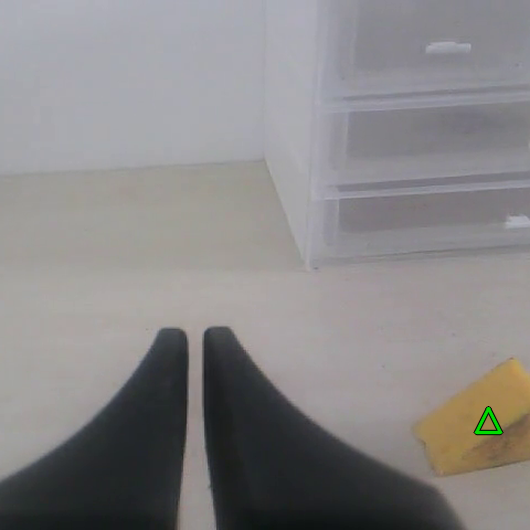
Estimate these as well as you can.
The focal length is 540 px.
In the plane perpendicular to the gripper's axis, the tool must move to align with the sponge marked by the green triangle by 0.16 meters to the right and 0.12 meters down.
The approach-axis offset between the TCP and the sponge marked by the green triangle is 0.15 meters.
